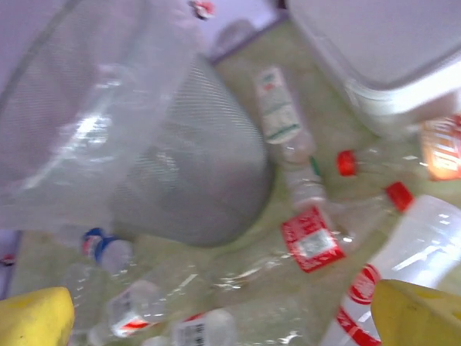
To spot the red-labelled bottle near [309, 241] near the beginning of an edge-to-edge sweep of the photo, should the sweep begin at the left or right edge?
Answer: right
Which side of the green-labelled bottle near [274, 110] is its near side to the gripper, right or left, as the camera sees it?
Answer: left
